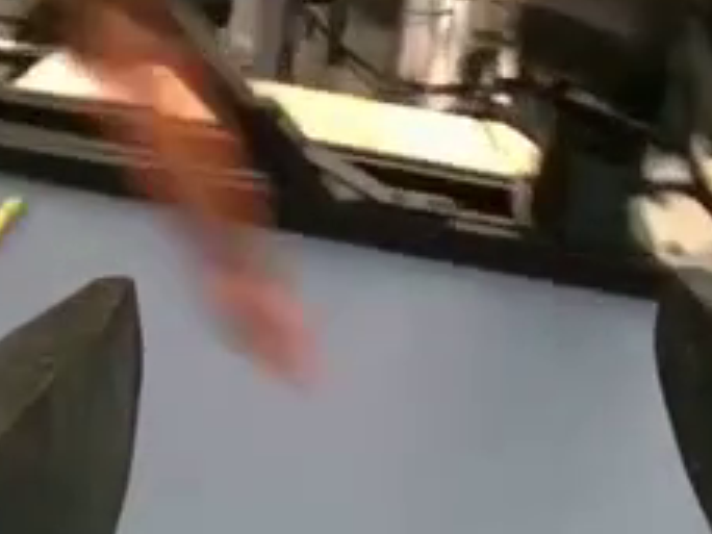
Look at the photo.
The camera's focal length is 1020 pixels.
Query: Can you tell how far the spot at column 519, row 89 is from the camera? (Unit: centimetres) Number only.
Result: 49.7
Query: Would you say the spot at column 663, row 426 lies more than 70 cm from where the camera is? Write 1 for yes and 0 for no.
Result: 0
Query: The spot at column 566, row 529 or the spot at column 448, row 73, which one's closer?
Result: spot at column 566, row 529
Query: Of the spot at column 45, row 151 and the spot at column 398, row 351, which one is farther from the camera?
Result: spot at column 45, row 151
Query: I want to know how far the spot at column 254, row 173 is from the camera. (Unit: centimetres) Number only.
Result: 51.3
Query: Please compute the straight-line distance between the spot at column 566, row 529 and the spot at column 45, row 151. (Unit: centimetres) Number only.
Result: 31.4
